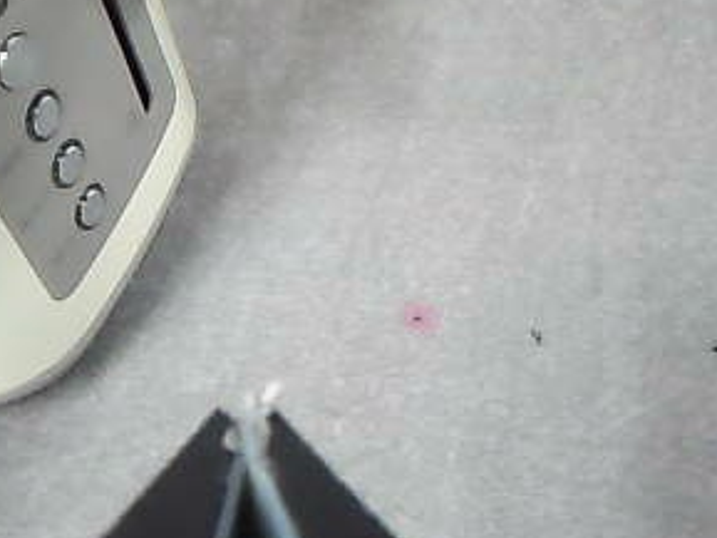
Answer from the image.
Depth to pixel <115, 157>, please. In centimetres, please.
About 32.7 centimeters.
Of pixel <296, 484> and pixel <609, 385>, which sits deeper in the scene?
Pixel <609, 385> is farther.
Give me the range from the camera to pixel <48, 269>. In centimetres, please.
I'd say 31.0 centimeters.
